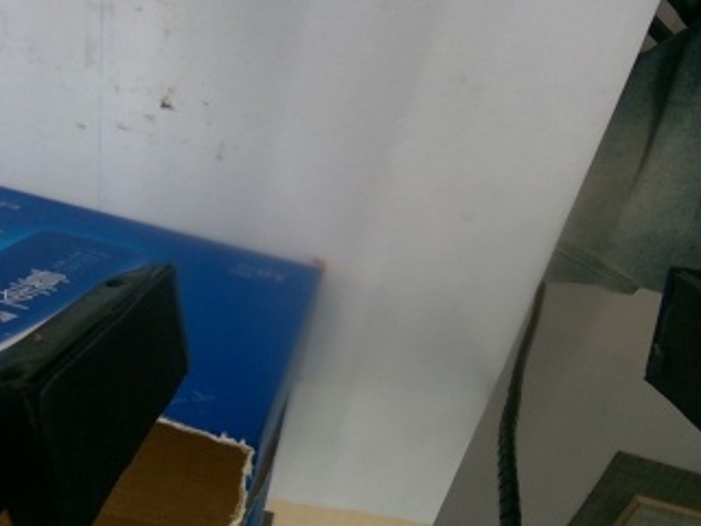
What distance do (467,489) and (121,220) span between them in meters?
1.188

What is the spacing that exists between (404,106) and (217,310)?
156 millimetres

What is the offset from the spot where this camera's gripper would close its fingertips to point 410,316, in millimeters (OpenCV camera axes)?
(28, 30, 218)

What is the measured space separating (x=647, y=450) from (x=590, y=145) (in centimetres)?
114.4

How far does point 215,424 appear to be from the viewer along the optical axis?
17.9 centimetres

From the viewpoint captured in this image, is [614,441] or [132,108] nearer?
[132,108]

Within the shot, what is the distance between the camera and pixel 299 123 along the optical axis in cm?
28.8

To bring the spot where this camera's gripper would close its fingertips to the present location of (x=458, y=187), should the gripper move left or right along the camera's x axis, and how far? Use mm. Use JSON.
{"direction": "right", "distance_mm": 54}

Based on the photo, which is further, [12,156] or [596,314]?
[596,314]

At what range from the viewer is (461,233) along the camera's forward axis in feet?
1.001

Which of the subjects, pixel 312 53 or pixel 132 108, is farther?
pixel 132 108

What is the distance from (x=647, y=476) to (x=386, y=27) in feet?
4.312

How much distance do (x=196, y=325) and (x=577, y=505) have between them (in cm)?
131.9

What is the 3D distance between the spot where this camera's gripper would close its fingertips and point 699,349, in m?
0.058

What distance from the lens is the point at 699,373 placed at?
0.078 meters

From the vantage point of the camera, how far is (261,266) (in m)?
0.304

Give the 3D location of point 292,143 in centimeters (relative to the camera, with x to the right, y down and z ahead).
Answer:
(-3.5, -7.3, 29.3)

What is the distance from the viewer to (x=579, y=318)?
1001 millimetres

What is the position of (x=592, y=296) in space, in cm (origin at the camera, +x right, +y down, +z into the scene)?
(51.0, 7.1, 97.9)

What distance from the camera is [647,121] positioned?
383mm

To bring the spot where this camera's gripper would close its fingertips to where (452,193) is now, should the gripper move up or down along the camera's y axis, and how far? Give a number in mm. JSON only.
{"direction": "up", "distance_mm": 51}

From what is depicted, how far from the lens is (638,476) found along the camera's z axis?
3.759 ft

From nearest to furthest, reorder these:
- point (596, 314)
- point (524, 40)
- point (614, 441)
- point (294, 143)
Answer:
point (524, 40) → point (294, 143) → point (596, 314) → point (614, 441)

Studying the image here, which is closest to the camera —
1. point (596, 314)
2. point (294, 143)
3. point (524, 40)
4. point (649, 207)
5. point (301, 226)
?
point (524, 40)

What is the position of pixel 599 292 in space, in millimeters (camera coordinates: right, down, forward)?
(521, 62, 974)

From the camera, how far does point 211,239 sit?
0.322m

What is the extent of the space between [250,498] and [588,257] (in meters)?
0.338
